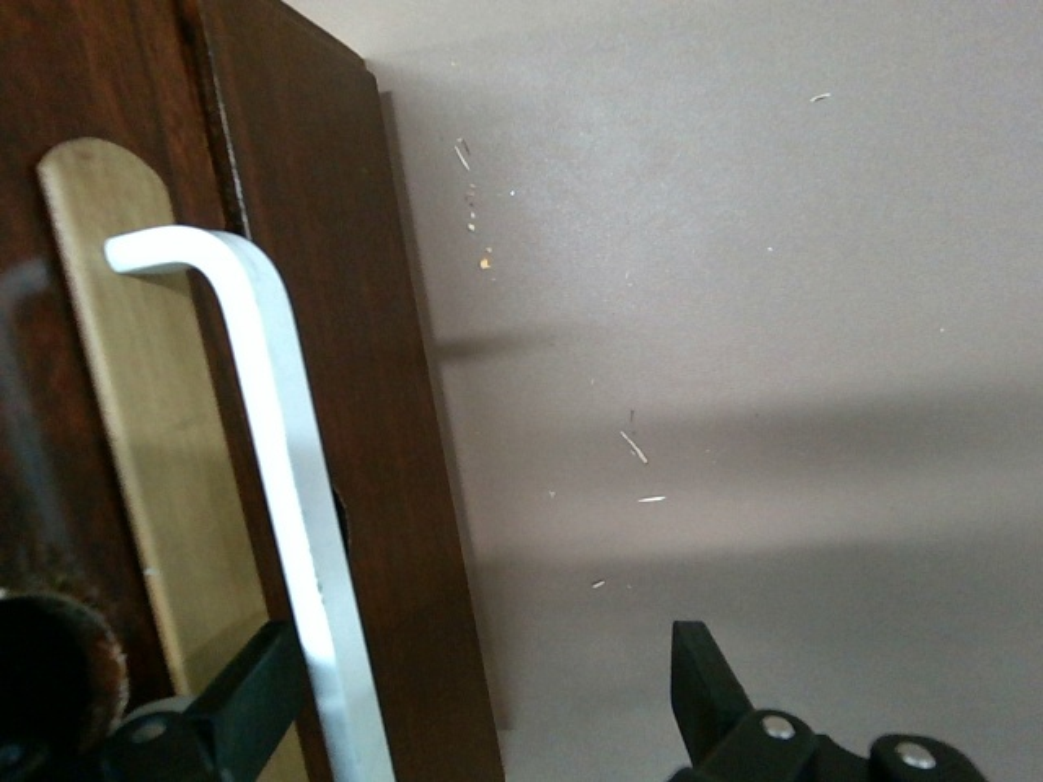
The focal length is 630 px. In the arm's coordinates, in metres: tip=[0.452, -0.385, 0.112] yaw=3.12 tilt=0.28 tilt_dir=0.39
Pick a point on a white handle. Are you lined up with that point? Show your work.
White handle: at (240, 272)
Going straight down, the gripper lands at: (574, 484)
Gap right in the picture ~ -0.038 m
Gap up in the picture ~ 0.094 m
Picture right, in the arm's axes = (cos(yaw), sin(yaw)) = (cos(3.12), sin(3.12)) = (-1.000, 0.022)
Picture up, in the arm's axes = (-sin(yaw), cos(yaw)) = (-0.022, -1.000)
Move = gap right * picture right + gap up * picture up = -0.038 * (-1.000, 0.022) + 0.094 * (-0.022, -1.000) = (0.036, -0.095) m
Goal = tip + move = (0.452, -0.385) + (0.036, -0.095) = (0.488, -0.480) m
Length of the move = sqrt(0.036**2 + (-0.095)**2) = 0.102 m
Lined up (within 0.02 m)? 0.102 >= 0.02, so no
